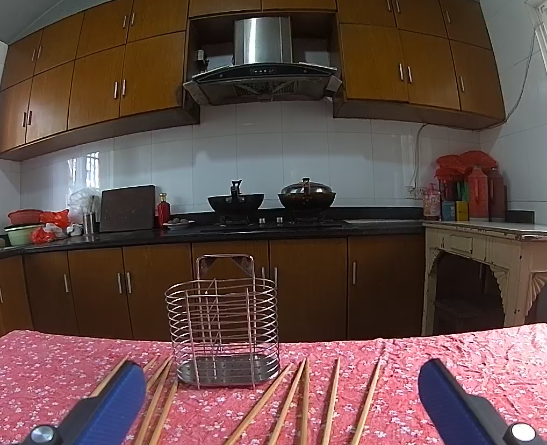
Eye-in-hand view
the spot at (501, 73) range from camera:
1.67 m
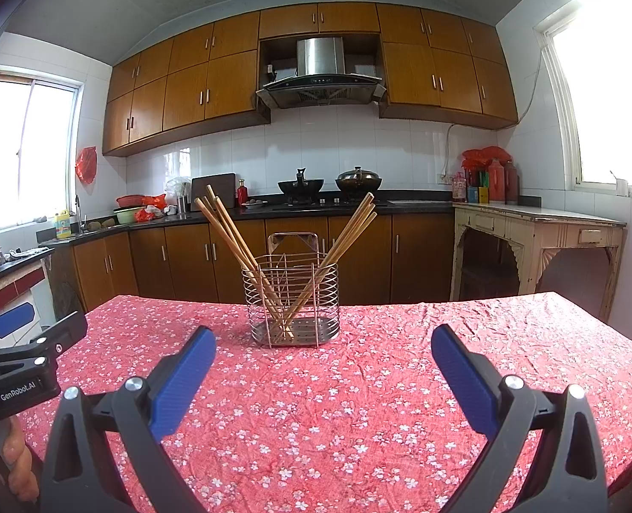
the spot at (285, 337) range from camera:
0.40 m
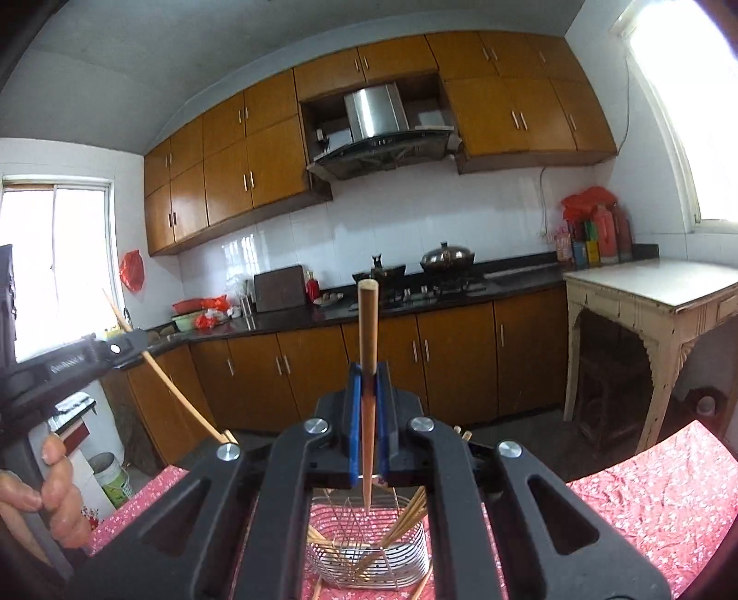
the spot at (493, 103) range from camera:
1.23 m
